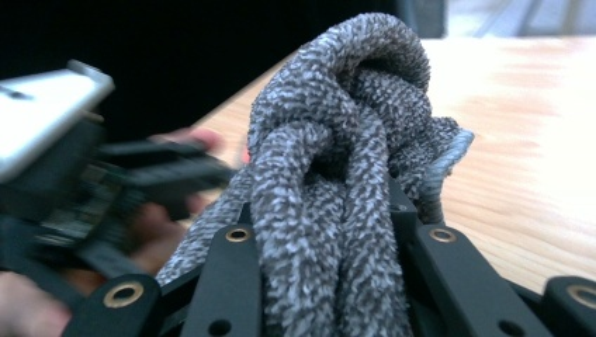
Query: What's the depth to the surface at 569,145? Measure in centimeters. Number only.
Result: 28
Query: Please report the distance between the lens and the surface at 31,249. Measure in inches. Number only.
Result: 5
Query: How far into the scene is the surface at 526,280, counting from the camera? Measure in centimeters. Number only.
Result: 21
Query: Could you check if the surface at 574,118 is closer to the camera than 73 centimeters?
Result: Yes.
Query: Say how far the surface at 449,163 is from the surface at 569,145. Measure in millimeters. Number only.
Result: 270
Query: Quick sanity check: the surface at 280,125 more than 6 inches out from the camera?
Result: No.
